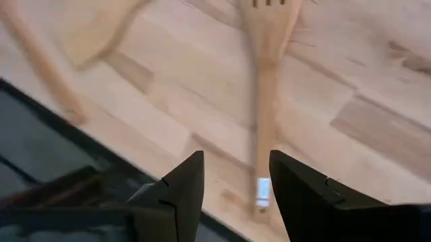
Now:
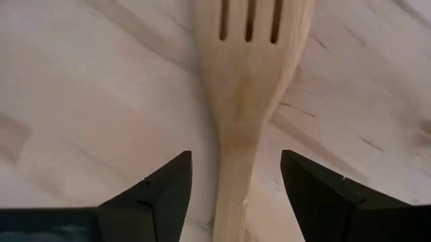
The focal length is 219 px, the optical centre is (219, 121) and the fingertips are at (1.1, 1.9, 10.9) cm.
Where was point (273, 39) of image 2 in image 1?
[282, 1]
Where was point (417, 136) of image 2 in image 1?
[387, 52]
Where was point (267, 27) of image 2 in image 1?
out of view
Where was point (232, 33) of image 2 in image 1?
[259, 1]
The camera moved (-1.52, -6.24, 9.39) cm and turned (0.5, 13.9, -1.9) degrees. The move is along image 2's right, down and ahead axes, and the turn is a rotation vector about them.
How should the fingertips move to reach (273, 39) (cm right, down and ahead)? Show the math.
Same point in image 1: (282, 1)
Lens distortion: small
Without the rotation = (282, 1) rotated by (-0.5, -13.9, 1.9) degrees = (231, 9)
Disparity in x = 231 - 273 = -42 px
Pixels from centre = 231 - 219 = 12 px
Depth = (focal length · move right - pixels from centre · move ahead) / disparity = (219 · (-1.52) - 12 · 9.39) / (-42) = (-332.88 - 112.68) / (-42) = -445.56 / (-42) = 10.6 cm
Right of the camera = (x - centre x) · depth / focal length = (273 - 219) · 10.6 / 219 = 2.6 cm
Down from the camera = (y - centre y) · depth / focal length = (39 - 121) · 10.6 / 219 = -4.0 cm
Offset = (right, down, depth) - fingertips = (2.6, -4.0, 10.6) - (1.1, 1.9, 10.9) = (1.5, -5.9, -0.3) cm
Between the fingers? no
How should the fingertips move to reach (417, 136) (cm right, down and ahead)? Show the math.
Same point in image 1: (387, 52)
Lens distortion: small
Without the rotation = (387, 52) rotated by (-0.5, -13.9, 1.9) degrees = (316, 67)
Disparity in x = 316 - 417 = -101 px
Pixels from centre = 316 - 219 = 97 px
Depth = (focal length · move right - pixels from centre · move ahead) / disparity = (219 · (-1.52) - 97 · 9.39) / (-101) = (-332.88 - 910.83) / (-101) = -1243.71 / (-101) = 12.3 cm
Right of the camera ≈ 11.3 cm
Down from the camera ≈ 0.9 cm
Offset = (right, down, depth) - fingertips = (11.3, 0.9, 12.3) - (1.1, 1.9, 10.9) = (10.2, -1.0, 1.4) cm
Between the fingers? no
